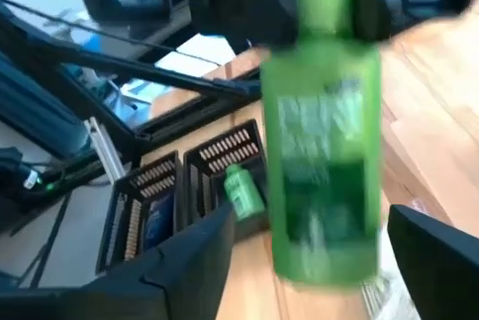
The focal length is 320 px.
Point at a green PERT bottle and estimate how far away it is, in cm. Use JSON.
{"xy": [321, 76], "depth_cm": 8.7}
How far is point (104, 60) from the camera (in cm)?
46.1
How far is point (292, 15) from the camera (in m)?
0.079
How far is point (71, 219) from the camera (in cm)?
210.4
